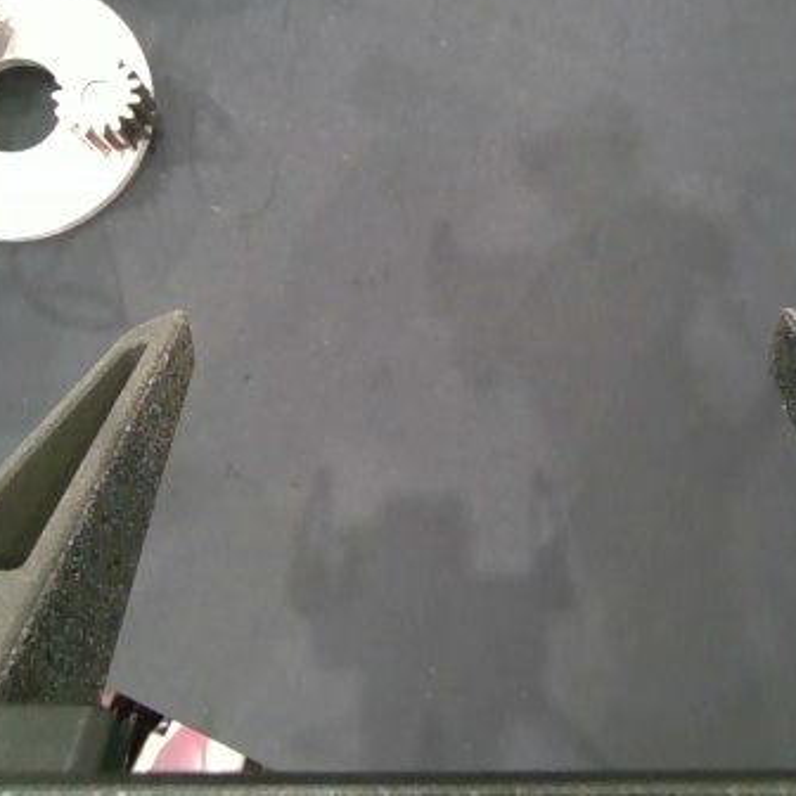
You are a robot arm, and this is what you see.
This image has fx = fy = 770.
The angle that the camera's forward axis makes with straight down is 5 degrees.
